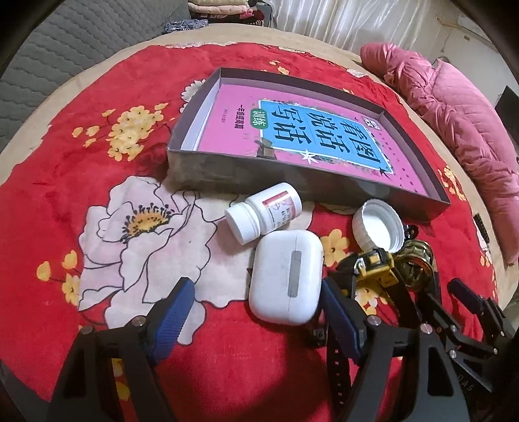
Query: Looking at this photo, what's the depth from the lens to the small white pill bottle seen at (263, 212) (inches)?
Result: approx. 4.7 inches
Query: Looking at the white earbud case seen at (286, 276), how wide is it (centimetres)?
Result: approx. 4.2 centimetres
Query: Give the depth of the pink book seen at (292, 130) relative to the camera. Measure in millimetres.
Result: approx. 203 millimetres
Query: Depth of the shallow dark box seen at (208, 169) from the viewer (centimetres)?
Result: approx. 13.1 centimetres
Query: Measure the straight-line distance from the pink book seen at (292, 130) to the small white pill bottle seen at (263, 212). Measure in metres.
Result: approx. 0.134 metres
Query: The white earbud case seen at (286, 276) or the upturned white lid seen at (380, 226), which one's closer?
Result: the white earbud case
